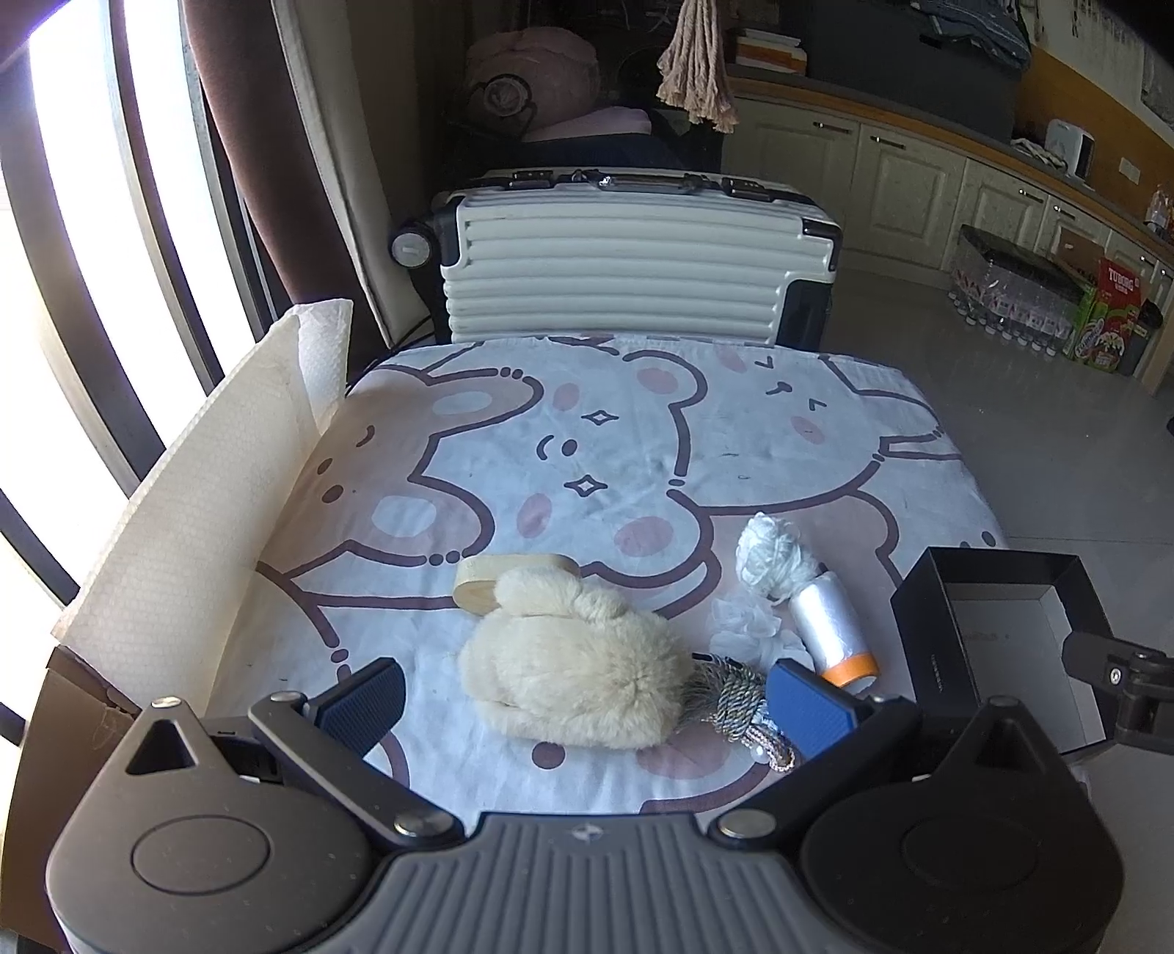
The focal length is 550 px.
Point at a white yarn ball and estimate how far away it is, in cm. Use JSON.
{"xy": [775, 551], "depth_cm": 37.3}
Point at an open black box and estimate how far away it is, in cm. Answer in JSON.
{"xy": [1006, 639], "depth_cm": 36.5}
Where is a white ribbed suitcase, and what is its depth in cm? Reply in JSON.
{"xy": [632, 257], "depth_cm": 56.9}
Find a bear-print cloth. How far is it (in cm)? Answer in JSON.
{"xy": [624, 456], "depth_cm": 50.8}
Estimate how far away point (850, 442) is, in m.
0.526
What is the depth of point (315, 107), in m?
0.362
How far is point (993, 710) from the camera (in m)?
0.076
